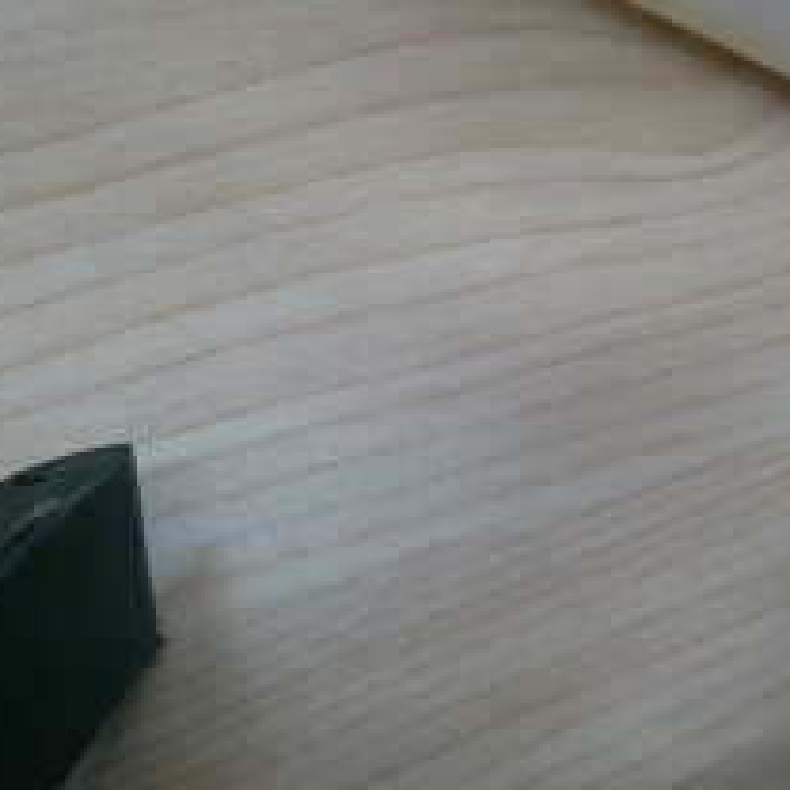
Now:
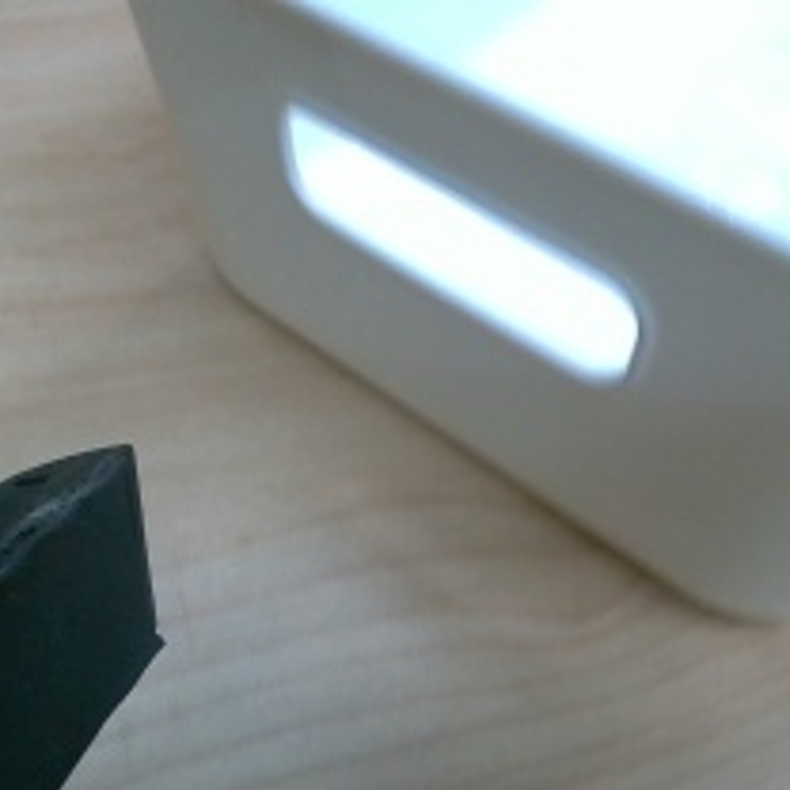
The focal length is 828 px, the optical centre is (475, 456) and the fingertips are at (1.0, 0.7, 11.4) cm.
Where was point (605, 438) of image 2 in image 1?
out of view
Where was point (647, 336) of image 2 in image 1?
out of view
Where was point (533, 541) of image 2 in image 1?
[636, 68]
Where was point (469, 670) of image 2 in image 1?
[555, 204]
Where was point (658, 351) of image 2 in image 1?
out of view
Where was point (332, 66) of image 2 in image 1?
out of view
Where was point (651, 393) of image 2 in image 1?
out of view
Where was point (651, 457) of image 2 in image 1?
out of view
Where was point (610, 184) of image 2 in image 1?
out of view
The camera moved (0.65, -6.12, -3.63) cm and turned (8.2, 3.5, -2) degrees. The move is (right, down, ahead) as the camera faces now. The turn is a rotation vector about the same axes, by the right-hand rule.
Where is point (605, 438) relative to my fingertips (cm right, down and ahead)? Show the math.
Same point in image 1: out of view, so can't triangulate
Estimated depth ≈ 14.5 cm
Right of the camera = (x - centre x) × depth / focal length = (605 - 475) × 14.5 / 828 = 2.3 cm
Down from the camera = (y - centre y) × depth / focal length = (438 - 456) × 14.5 / 828 = -0.3 cm
Offset = (right, down, depth) - fingertips = (2.3, -0.3, 14.5) - (1.0, 0.7, 11.4) = (1.3, -1.0, 3.1) cm
Between the fingers? no
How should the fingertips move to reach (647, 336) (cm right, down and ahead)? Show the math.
Same point in image 1: out of view, so can't triangulate
Estimated depth ≈ 12.0 cm
Right of the camera = (x - centre x) × depth / focal length = (647 - 475) × 12.0 / 828 = 2.5 cm
Down from the camera = (y - centre y) × depth / focal length = (336 - 456) × 12.0 / 828 = -1.7 cm
Offset = (right, down, depth) - fingertips = (2.5, -1.7, 12.0) - (1.0, 0.7, 11.4) = (1.5, -2.4, 0.6) cm
Between the fingers? no
